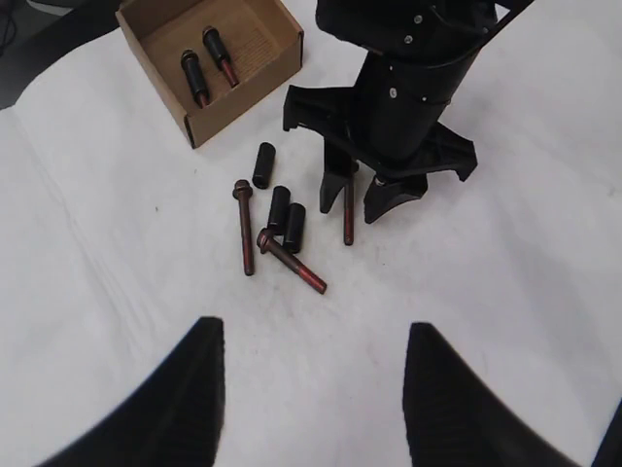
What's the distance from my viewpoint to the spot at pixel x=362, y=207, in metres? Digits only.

0.401

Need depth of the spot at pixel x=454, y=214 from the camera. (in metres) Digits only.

0.397

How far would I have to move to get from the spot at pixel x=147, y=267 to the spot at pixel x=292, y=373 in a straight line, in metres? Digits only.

0.143

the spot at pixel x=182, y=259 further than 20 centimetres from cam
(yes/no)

yes

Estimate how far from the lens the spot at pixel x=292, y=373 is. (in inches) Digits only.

13.3

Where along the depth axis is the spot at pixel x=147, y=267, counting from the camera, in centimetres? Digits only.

38.2

